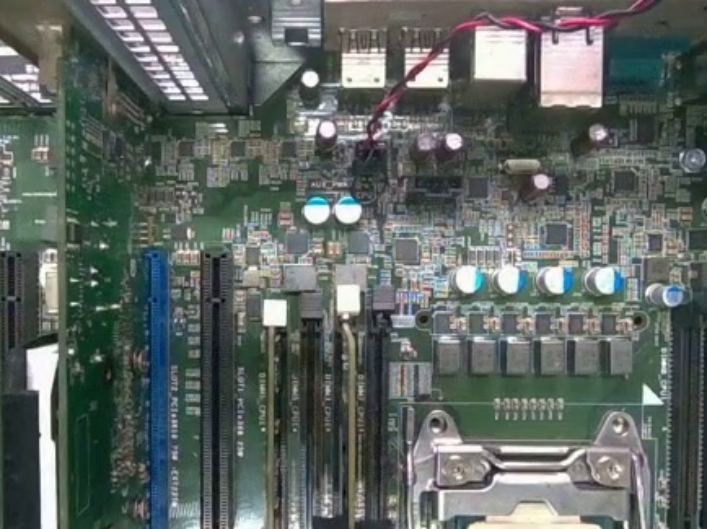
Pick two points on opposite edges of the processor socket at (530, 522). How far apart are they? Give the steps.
Actual span ≈ 7.3 cm
Edges: (409, 520), (650, 525)
Span in pixels = √((650 - 409)² + (525 - 520)²) = 241 px
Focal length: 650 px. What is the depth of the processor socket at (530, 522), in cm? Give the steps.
Depth = focal length × actual span / span in pixels = 650 × 7.3 / 241 = 19.7 cm
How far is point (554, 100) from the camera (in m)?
0.169
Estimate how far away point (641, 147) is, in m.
0.198
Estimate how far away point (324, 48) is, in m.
0.190
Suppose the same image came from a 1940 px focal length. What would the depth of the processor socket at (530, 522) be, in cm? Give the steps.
Depth = focal length × actual span / span in pixels = 1940 × 7.3 / 241 = 58.8 cm
